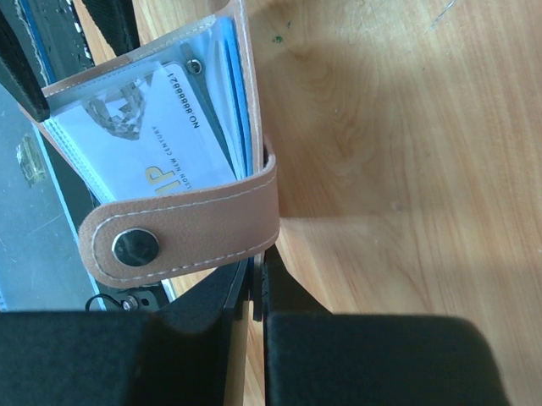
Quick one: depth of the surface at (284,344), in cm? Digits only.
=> 3.2
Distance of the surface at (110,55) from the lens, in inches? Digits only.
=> 9.9
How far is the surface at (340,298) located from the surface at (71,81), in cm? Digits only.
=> 15.8
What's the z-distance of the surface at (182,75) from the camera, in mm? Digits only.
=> 142
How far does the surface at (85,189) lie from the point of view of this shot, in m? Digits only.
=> 0.318
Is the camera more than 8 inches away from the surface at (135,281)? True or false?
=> False.
